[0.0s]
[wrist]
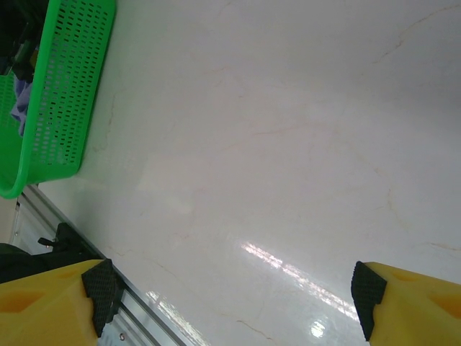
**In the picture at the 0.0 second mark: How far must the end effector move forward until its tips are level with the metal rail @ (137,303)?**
7.6 inches

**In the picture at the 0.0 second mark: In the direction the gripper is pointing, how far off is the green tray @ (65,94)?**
13.5 inches

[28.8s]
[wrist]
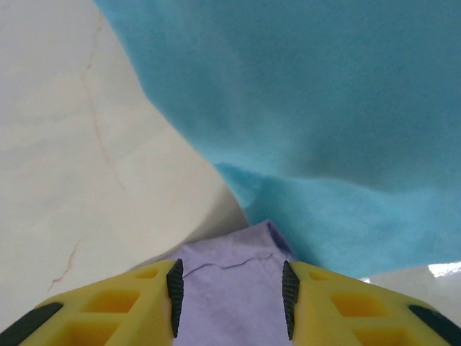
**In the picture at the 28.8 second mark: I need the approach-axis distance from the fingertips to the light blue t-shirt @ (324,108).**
1.1 inches

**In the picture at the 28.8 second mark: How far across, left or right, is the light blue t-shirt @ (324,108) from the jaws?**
Right: 1.2 inches

